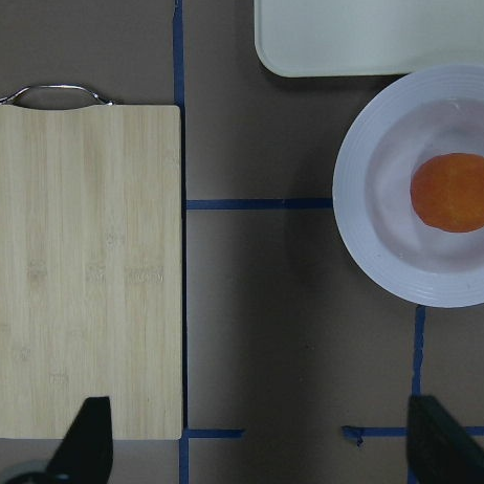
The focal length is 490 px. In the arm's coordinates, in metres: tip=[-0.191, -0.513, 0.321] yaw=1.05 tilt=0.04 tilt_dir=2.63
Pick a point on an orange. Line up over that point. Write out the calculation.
Orange: pixel (458, 190)
Where the gripper would land: (233, 268)
Error right in the image: about 0.187 m
Error up in the image: about 0.072 m
Image right, in the arm's axes = (cos(yaw), sin(yaw)) = (cos(1.05), sin(1.05)) = (0.498, 0.867)
Image up, in the arm's axes = (-sin(yaw), cos(yaw)) = (-0.867, 0.498)
Move = error right * image right + error up * image up = 0.187 * (0.498, 0.867) + 0.072 * (-0.867, 0.498) = (0.031, 0.198) m
New position = tip + move = (-0.191, -0.513) + (0.031, 0.198) = (-0.160, -0.315) m
Distance to move = sqrt(0.031^2 + 0.198^2) = 0.200 m
Lined up already (within 0.02 m)? 0.200 >= 0.02, so no
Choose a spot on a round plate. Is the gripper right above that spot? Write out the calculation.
Round plate: pixel (474, 109)
Where the gripper would land: (233, 268)
Error right in the image: about 0.224 m
Error up in the image: about 0.146 m
Image right, in the arm's axes = (cos(yaw), sin(yaw)) = (cos(1.05), sin(1.05)) = (0.498, 0.867)
Image up, in the arm's axes = (-sin(yaw), cos(yaw)) = (-0.867, 0.498)
Move = error right * image right + error up * image up = 0.224 * (0.498, 0.867) + 0.146 * (-0.867, 0.498) = (-0.015, 0.267) m
New position = tip + move = (-0.191, -0.513) + (-0.015, 0.267) = (-0.206, -0.246) m
Distance to move = sqrt((-0.015)^2 + 0.267^2) = 0.267 m
Lined up (within 0.02 m)? 0.267 >= 0.02, so no
